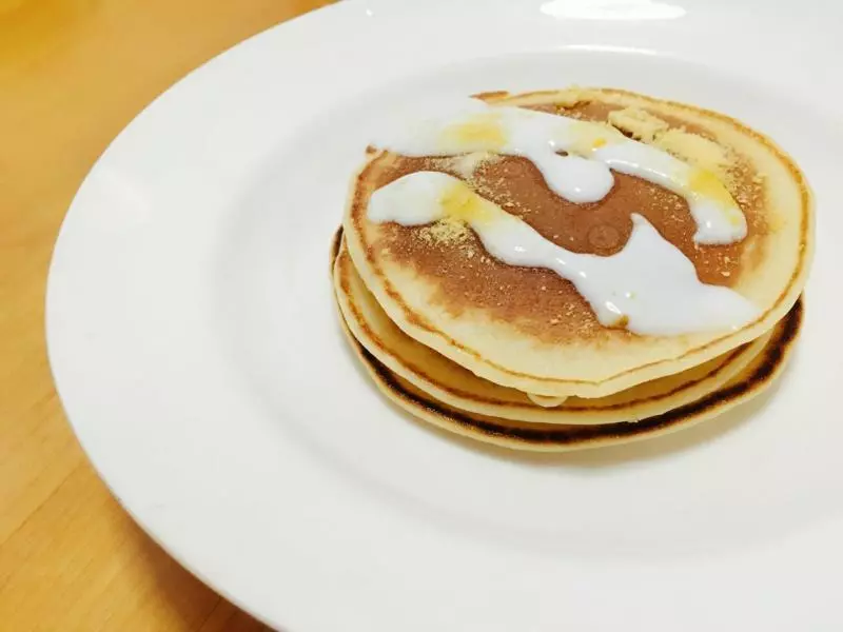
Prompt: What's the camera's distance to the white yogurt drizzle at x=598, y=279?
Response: About 30.0 cm

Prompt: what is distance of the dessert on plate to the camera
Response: About 30.3 cm

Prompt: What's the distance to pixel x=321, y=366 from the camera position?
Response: About 33.0 cm

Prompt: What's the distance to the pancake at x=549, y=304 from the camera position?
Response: About 30.0 cm

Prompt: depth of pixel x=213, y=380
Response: About 30.5 cm

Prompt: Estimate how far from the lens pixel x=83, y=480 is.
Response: About 31.6 cm

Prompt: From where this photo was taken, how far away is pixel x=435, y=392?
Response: About 30.6 cm

